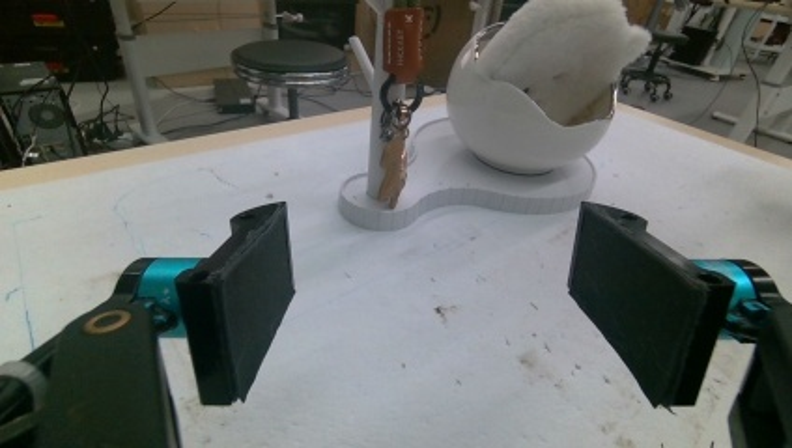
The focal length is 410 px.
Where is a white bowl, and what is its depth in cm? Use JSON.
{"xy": [505, 127], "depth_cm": 30.2}
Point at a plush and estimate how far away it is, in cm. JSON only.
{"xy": [559, 51], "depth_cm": 27.3}
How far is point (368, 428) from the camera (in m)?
0.17
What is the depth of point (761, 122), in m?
2.37
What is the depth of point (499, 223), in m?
0.30
